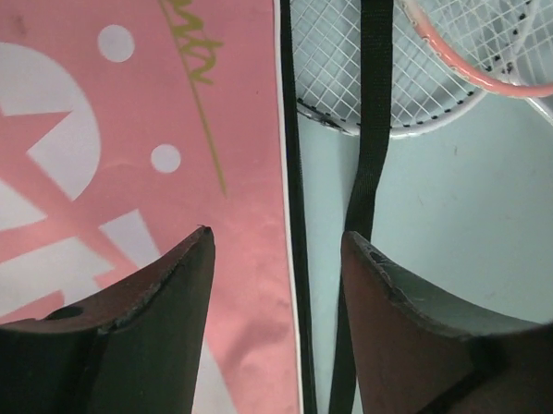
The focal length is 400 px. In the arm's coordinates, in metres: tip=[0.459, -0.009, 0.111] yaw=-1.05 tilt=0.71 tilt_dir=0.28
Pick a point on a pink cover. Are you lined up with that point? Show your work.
Pink cover: at (85, 122)
Spot straight below the gripper: (247, 196)
Offset right in the picture ≈ -0.083 m
Offset up in the picture ≈ 0.042 m
Picture right, in the arm's axes = (cos(yaw), sin(yaw)) = (cos(-1.05), sin(-1.05)) = (0.498, -0.867)
Picture up, in the arm's axes = (-sin(yaw), cos(yaw)) = (0.867, 0.498)
Move = offset right × picture right + offset up × picture up = -0.083 × (0.498, -0.867) + 0.042 × (0.867, 0.498) = (-0.005, 0.093) m
New position = tip + move = (0.459, -0.009) + (-0.005, 0.093) = (0.454, 0.084) m
Distance to move = √((-0.005)² + 0.093²) = 0.093 m
Lined up (within 0.02 m)? 0.093 ≥ 0.02, so no
